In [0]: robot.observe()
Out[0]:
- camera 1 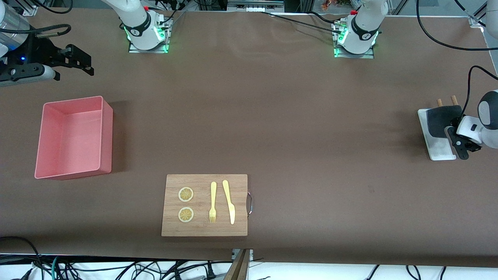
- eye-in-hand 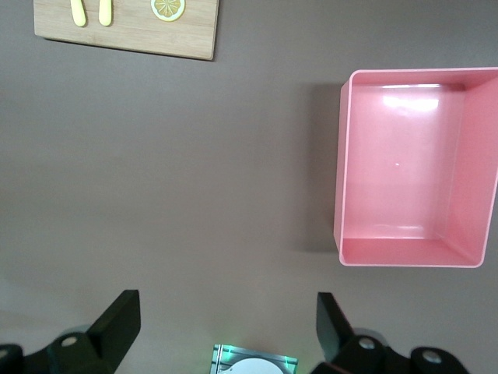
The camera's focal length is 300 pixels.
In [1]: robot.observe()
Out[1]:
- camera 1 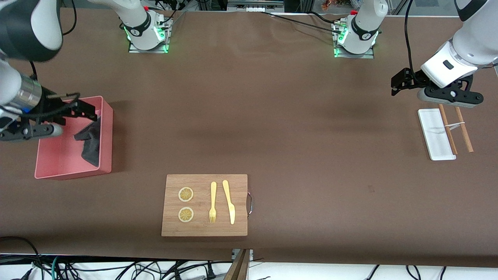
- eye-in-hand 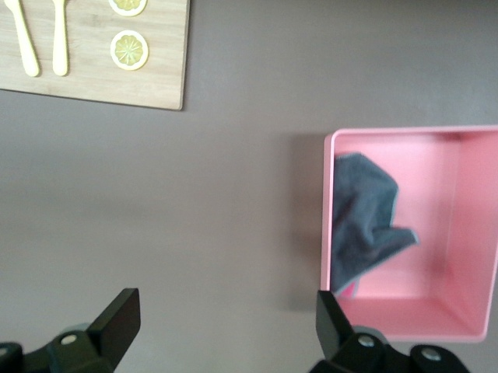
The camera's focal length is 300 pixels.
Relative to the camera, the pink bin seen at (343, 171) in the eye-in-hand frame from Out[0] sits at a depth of forty-nine centimetres.
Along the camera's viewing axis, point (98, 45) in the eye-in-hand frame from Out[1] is forty-seven centimetres out.
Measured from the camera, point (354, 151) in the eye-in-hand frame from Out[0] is fifty-seven centimetres away.
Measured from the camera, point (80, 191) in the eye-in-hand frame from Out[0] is sixty-three centimetres away.
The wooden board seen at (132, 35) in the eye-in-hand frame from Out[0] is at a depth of fifty-four centimetres.
